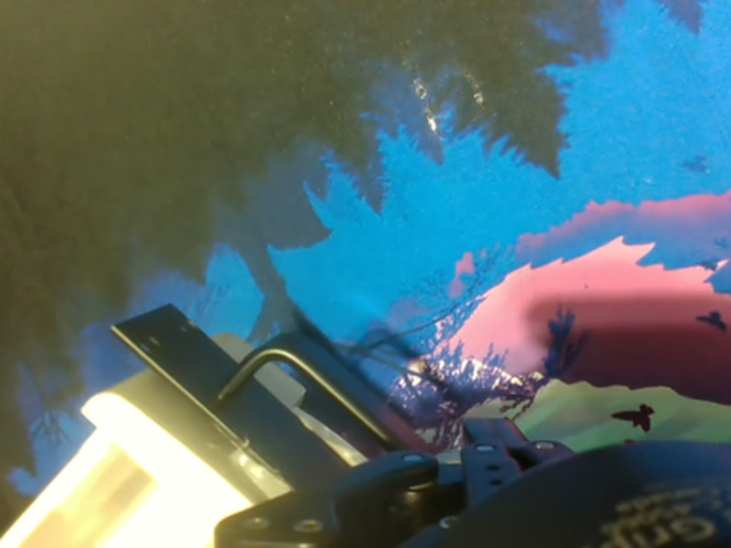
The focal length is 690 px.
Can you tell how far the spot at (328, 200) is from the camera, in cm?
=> The depth is 36.1 centimetres.
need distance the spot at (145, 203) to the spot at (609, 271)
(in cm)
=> Straight line: 24.7 centimetres.
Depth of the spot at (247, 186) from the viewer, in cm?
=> 36.8 centimetres, roughly.
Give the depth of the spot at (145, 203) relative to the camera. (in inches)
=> Maybe 14.9 inches.
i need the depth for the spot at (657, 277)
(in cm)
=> The spot at (657, 277) sits about 33.7 centimetres away.
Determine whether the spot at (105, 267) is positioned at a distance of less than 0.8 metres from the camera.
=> yes
